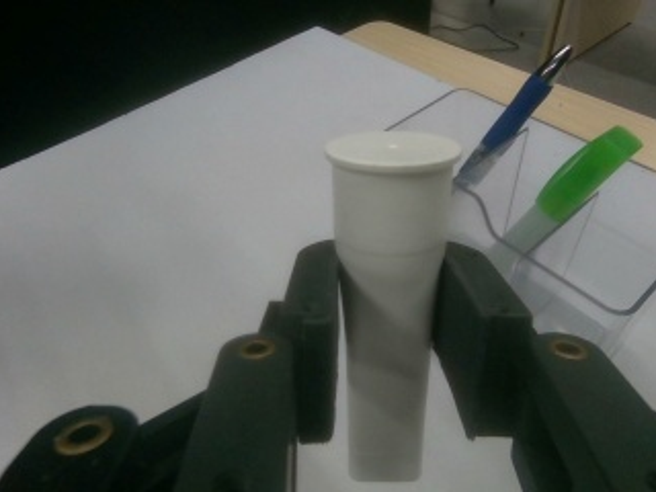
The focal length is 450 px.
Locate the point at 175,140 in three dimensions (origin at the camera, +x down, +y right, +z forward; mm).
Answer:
(-97, -139, 414)

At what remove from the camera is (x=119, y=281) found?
309 millimetres

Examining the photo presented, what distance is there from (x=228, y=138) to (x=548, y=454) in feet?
1.274

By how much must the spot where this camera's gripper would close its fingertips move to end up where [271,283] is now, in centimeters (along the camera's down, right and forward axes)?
(1.8, -5.0, 17.9)

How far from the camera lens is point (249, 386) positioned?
0.060m

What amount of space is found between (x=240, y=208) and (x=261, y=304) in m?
0.094

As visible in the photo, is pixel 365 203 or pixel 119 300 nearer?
pixel 365 203

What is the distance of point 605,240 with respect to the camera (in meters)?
0.205

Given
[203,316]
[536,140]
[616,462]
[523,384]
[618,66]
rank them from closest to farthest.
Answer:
[616,462] < [523,384] < [536,140] < [203,316] < [618,66]

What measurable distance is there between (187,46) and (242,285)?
0.695 m

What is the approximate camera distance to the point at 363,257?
0.075 m

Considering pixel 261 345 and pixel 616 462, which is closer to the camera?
pixel 616 462

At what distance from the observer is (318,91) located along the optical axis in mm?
442

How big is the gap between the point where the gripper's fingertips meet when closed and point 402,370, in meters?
0.030

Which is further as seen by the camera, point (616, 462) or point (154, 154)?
point (154, 154)

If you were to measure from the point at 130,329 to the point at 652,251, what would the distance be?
285mm

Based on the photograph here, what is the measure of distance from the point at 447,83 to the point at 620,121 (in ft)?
0.545

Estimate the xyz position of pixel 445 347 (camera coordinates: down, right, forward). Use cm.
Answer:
(2.0, 2.3, 8.6)

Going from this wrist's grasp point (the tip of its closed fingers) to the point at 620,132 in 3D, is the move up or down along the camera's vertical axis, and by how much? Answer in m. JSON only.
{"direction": "up", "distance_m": 0.052}

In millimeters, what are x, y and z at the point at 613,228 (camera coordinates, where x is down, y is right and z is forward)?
(-8, 131, 198)

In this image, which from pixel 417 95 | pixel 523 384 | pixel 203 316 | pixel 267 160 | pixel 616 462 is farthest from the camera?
pixel 417 95

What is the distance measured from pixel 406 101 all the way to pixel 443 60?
0.124 m

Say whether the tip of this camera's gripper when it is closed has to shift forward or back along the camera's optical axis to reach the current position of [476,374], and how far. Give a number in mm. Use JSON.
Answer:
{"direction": "back", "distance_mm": 40}

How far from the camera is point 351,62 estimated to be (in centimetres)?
47.1

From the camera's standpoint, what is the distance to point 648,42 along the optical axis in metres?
1.715

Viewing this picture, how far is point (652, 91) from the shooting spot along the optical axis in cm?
150.0

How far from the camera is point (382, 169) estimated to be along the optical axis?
0.068 m
